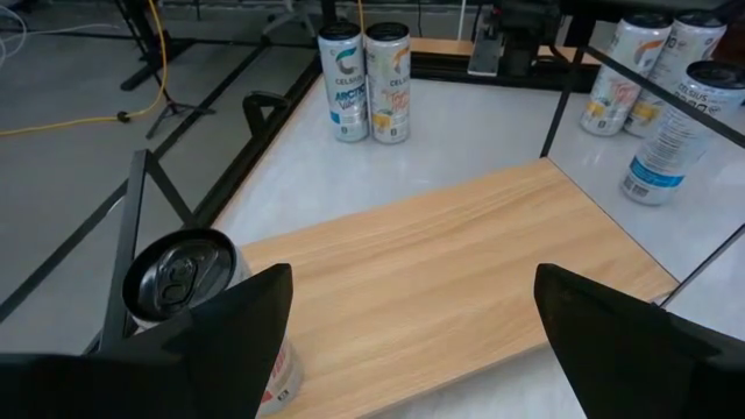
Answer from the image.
Operator: Find the true width of the white can at pixel (389, 54). Report lengths in cm. Tell me briefly.
Robot: Just about 5.3 cm.
Operator: Okay, and how long is the white can at pixel (389, 54)? Report lengths in cm. Tell me briefly.
Robot: Maybe 16.1 cm.
Operator: If I'm looking through this camera, how far away is the white can at pixel (389, 54)? Report lengths in cm. Answer in a sentence.
Robot: Its depth is about 46.6 cm.
